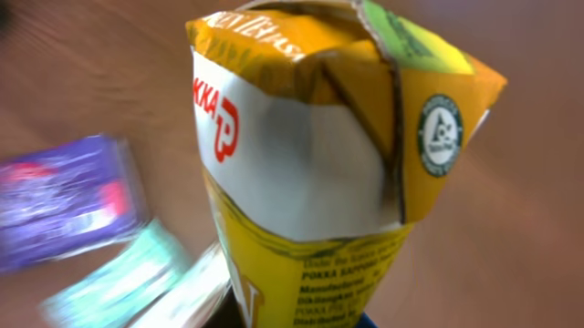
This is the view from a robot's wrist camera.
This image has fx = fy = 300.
(1) quick q: point (128, 17) under 100 centimeters from the cam? (yes/no)
Solution: Yes
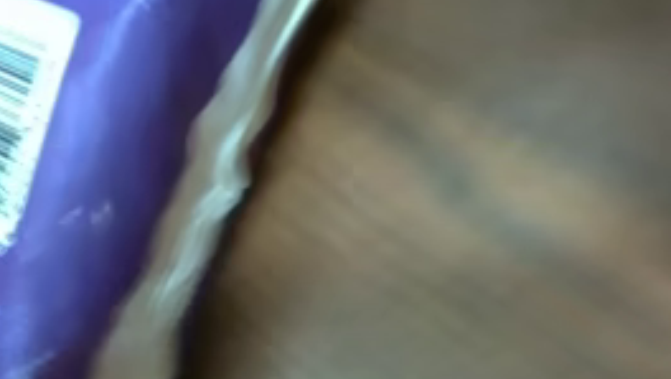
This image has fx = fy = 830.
(2) quick q: point (240, 59) under 27 centimeters from the cam? (yes/no)
Solution: Yes
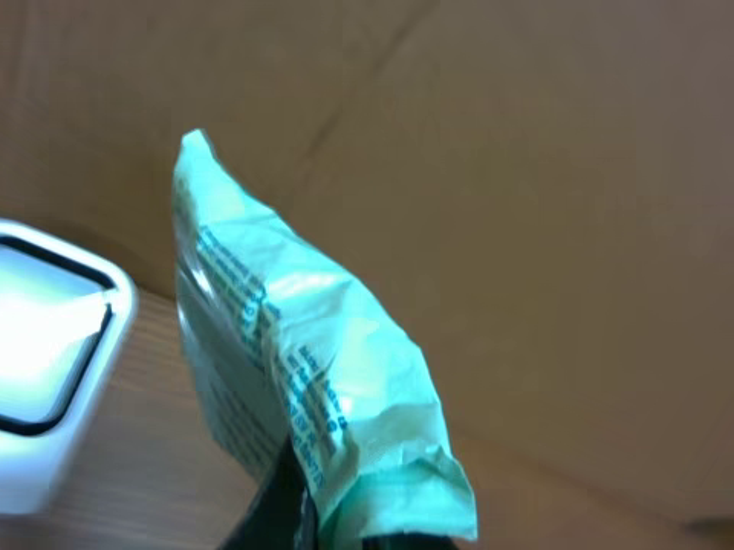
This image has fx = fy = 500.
(3) quick q: point (193, 167) under 20 centimeters from the cam? (yes/no)
Solution: Yes
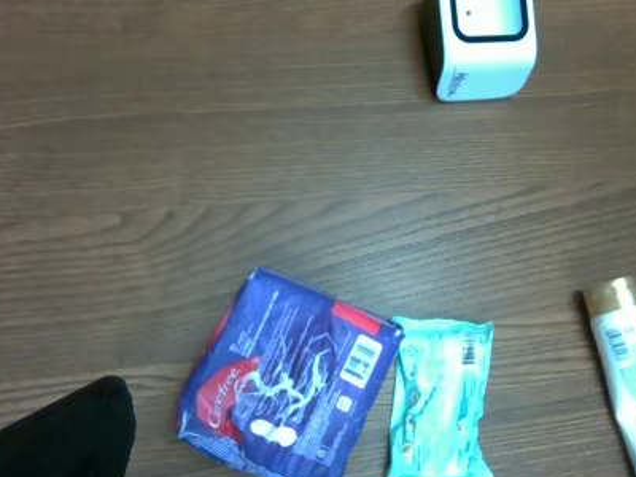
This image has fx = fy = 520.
(4) quick q: point (506, 404) under 80 centimeters from the cam? (yes/no)
Solution: Yes
